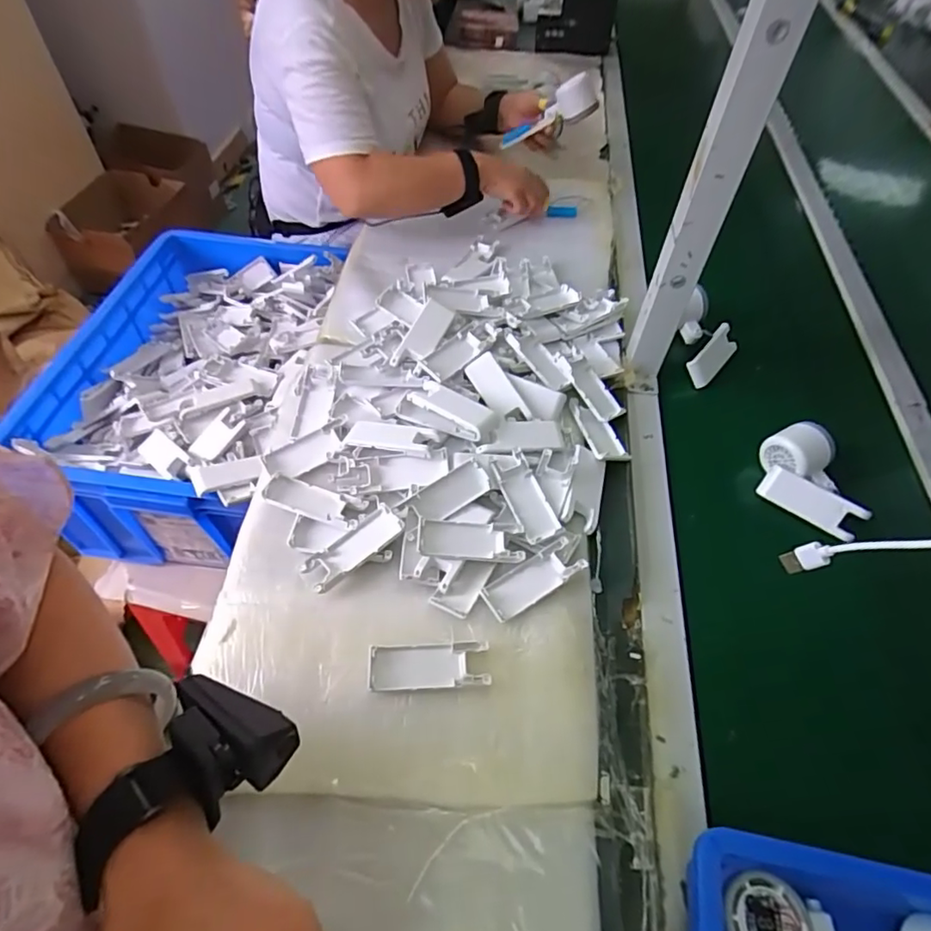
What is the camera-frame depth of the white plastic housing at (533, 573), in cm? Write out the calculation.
Edge pixels: (484, 602), (580, 539)
True span across the view: about 11.1 cm
Span in the image = sqrt((580 - 484)^2 + (602 - 539)^2) = 115 px
Focal length: about 550 px
Distance from the camera = focal length * true span / span in the image = 550 * 11.1 / 115 = 53.1 cm
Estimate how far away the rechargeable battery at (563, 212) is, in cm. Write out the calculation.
Edge pixels: (545, 211), (577, 212)
True span across the view: about 5.4 cm
Span in the image = sqrt((577 - 545)^2 + (212 - 211)^2) = 32 px
Distance from the camera = focal length * true span / span in the image = 550 * 5.4 / 32 = 92.8 cm
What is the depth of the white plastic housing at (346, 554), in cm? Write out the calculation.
Edge pixels: (314, 587), (403, 521)
True span across the view: about 11.0 cm
Span in the image = sqrt((403 - 314)^2 + (587 - 521)^2) = 111 px
Distance from the camera = focal length * true span / span in the image = 550 * 11.0 / 111 = 54.5 cm
